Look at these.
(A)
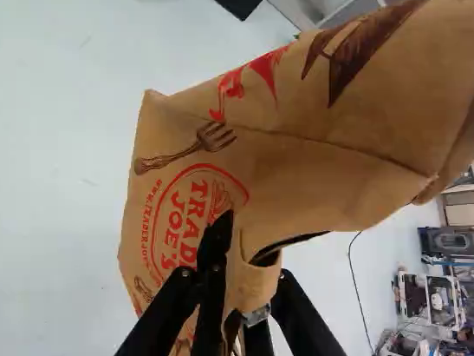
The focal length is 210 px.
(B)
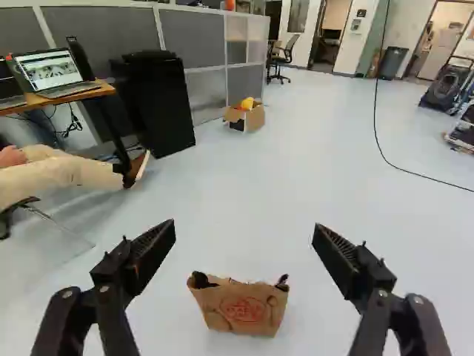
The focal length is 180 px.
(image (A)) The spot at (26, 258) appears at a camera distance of 59.4 centimetres.
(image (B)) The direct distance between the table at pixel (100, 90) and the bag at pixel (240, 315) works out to 120.9 centimetres.
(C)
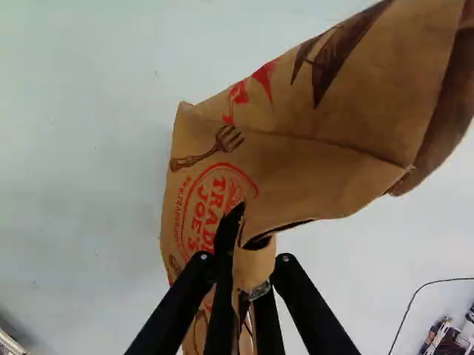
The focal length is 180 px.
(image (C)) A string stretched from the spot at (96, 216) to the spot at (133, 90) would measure 31.8 centimetres.
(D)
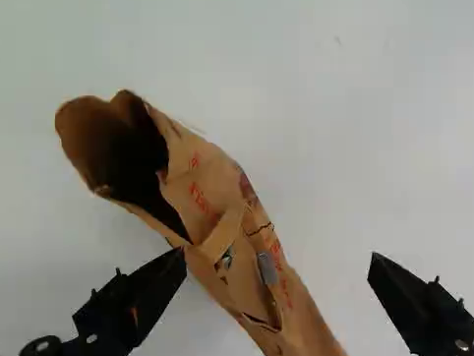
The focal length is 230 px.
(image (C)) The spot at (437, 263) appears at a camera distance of 147.3 centimetres.
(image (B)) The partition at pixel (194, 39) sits 150.7 centimetres from the camera.
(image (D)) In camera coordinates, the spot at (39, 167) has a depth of 46.7 centimetres.
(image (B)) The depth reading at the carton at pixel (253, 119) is 219.6 centimetres.
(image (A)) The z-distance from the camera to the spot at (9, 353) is 51.9 centimetres.
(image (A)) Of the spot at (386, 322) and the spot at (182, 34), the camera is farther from the spot at (386, 322).
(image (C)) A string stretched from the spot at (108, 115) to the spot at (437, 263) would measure 241.4 centimetres.
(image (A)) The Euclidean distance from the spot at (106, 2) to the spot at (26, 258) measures 107.4 centimetres.
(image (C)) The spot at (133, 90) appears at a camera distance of 40.5 centimetres.
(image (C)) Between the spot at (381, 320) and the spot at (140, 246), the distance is 170.1 centimetres.
